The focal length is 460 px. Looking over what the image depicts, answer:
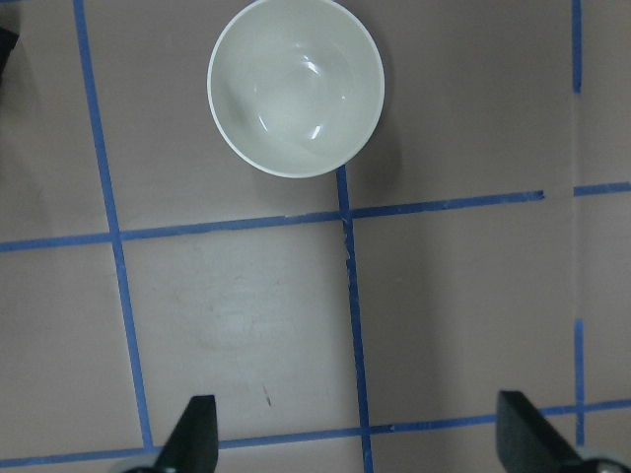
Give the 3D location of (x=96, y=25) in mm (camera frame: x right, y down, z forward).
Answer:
(-215, -207, 441)

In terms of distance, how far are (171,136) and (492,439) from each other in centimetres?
47.6

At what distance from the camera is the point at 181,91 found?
454 mm

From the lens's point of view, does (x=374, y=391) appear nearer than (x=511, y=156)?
No

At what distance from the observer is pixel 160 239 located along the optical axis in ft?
1.549

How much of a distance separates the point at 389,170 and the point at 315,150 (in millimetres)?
80

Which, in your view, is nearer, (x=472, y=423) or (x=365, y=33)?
(x=365, y=33)

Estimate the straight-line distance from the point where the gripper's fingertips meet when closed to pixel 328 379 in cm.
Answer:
35.1

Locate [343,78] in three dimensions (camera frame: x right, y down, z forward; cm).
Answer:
(2.5, -15.4, 44.1)

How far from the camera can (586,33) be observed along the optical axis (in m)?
0.448

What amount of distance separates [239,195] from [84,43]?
20.8 centimetres

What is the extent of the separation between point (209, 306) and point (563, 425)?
16.26 inches

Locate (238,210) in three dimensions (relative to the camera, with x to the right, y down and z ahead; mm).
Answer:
(-82, -29, 470)

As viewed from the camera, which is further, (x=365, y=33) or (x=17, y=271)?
(x=17, y=271)

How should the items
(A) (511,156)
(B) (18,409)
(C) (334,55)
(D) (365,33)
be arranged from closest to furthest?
(D) (365,33), (C) (334,55), (A) (511,156), (B) (18,409)

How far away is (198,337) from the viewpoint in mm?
488

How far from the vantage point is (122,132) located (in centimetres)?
45.6

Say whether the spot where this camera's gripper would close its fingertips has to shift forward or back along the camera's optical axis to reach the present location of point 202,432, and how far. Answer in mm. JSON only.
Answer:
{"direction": "back", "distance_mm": 31}

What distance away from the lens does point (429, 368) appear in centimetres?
49.7

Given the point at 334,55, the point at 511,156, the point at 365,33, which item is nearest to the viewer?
the point at 365,33

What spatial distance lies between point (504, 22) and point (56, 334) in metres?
0.558

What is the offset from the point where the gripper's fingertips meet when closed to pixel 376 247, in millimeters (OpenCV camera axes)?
(48, -48, 317)

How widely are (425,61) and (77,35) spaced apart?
0.340 metres

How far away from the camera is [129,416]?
1.639ft

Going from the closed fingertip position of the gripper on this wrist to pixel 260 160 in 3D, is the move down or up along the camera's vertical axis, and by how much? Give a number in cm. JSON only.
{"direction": "up", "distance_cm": 12.8}

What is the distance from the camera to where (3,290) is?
47.7 cm

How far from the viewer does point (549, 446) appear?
0.112 meters
